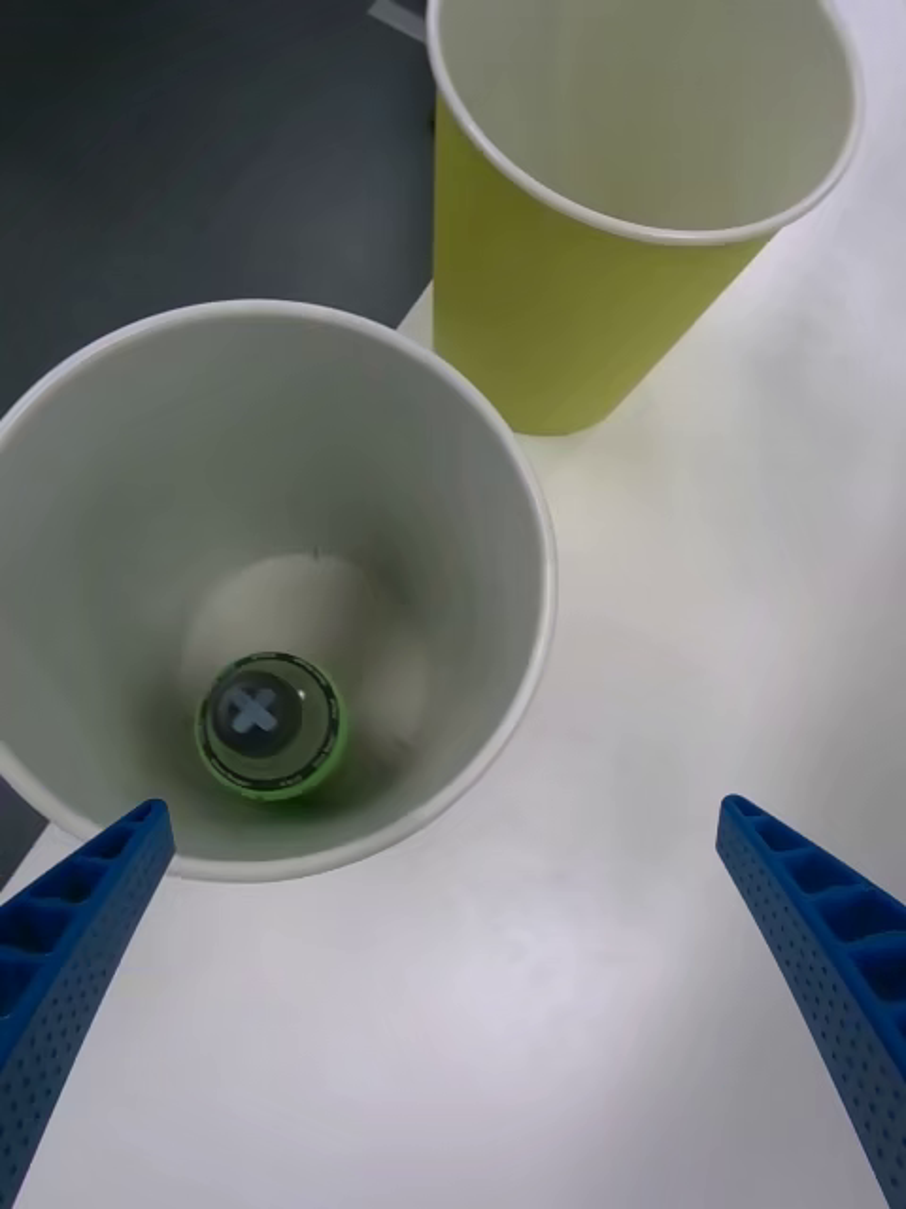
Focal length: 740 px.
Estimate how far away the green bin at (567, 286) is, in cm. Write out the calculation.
Physical size ≈ 18.5 cm
Opposite edges: (435, 218), (797, 218)
Size in pixels = 797 - 435 = 362 px
Distance = focal length · physical size / size in pixels = 740 · 18.5 / 362 = 37.8 cm
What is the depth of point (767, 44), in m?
0.38
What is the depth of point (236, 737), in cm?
29.4
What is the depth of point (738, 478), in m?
0.55
